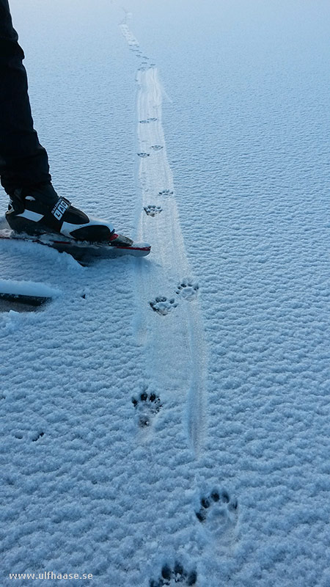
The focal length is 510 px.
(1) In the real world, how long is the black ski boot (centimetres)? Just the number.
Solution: 27.6
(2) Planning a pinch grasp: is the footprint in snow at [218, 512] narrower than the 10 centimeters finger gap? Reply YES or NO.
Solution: YES
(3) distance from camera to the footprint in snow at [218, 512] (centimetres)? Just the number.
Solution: 73.3
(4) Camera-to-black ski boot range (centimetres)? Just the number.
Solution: 109.3
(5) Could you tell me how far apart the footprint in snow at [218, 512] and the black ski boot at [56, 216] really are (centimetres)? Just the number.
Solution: 67.4
